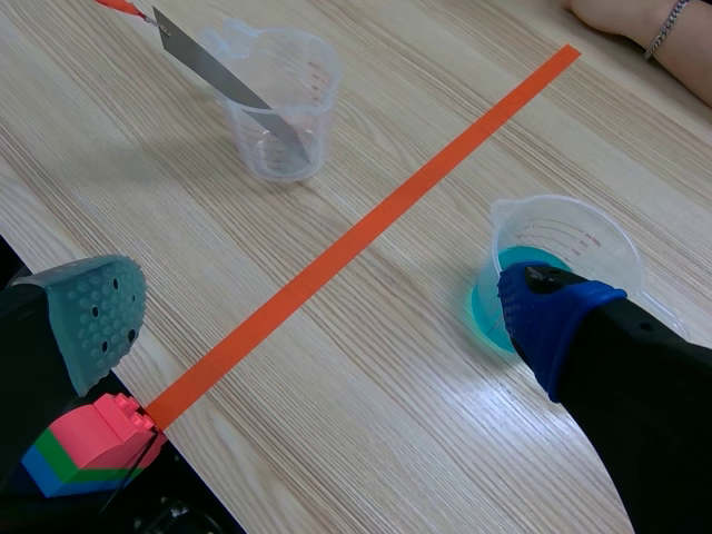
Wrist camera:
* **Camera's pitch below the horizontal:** 66°
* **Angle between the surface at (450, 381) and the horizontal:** 0°
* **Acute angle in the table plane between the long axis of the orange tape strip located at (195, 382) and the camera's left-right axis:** 46°
